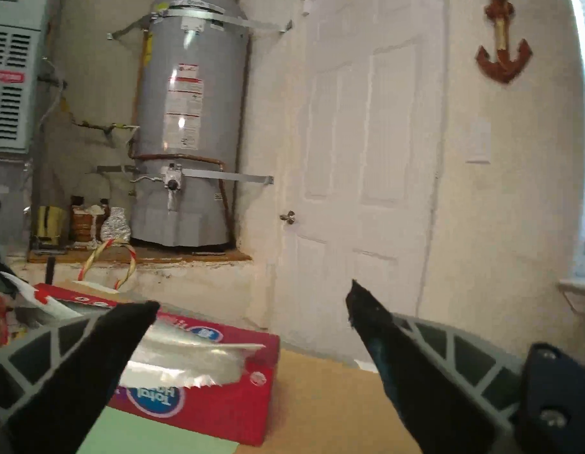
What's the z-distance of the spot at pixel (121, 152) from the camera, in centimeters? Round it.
About 191 centimeters
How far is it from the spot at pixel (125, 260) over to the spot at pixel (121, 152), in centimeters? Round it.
About 92 centimeters
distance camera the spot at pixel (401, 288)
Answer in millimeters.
About 1120 millimeters
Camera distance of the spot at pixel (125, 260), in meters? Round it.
About 1.37 meters
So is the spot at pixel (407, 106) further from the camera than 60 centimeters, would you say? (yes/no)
Yes
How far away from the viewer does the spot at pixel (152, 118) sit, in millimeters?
About 1582 millimeters
